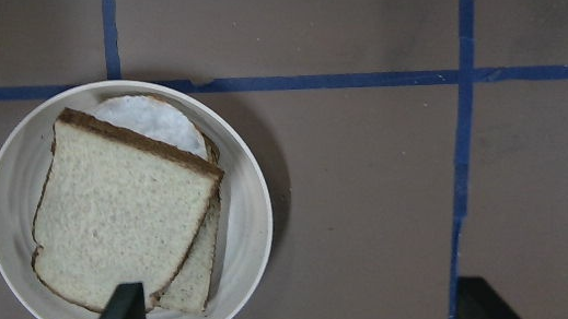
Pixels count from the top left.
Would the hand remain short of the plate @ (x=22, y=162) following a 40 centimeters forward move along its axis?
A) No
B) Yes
A
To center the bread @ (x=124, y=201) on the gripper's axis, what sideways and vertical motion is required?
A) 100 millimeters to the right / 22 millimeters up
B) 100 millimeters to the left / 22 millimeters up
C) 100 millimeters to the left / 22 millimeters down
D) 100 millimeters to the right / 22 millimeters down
C
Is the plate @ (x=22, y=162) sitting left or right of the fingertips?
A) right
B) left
B
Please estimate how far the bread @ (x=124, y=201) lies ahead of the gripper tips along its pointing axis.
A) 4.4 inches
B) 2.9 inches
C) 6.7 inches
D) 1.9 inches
C
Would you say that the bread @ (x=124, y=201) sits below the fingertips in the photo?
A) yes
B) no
B
